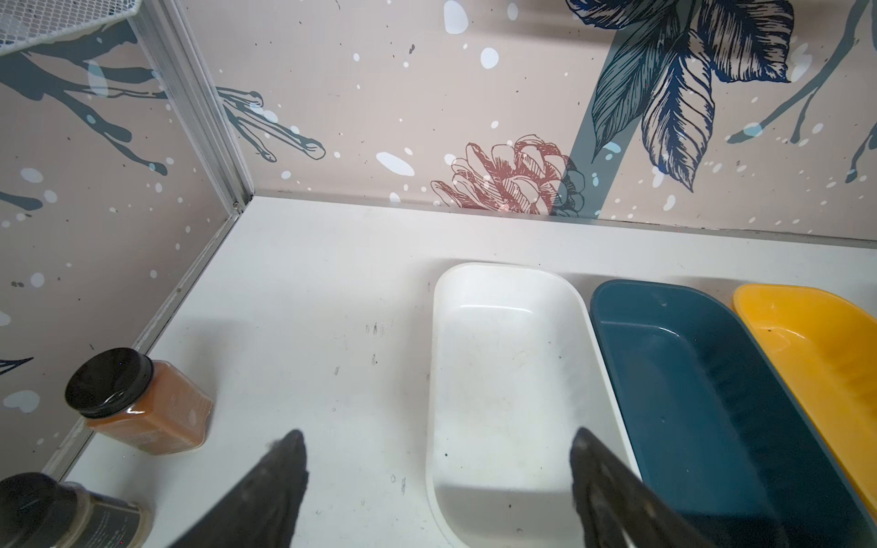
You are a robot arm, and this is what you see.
Would the gripper still be short of the orange-filled jar after advancing 5 centimeters in the direction it points? Answer yes or no. -> Yes.
Relative to the gripper, is the orange-filled jar on the left? Answer yes or no. -> Yes.
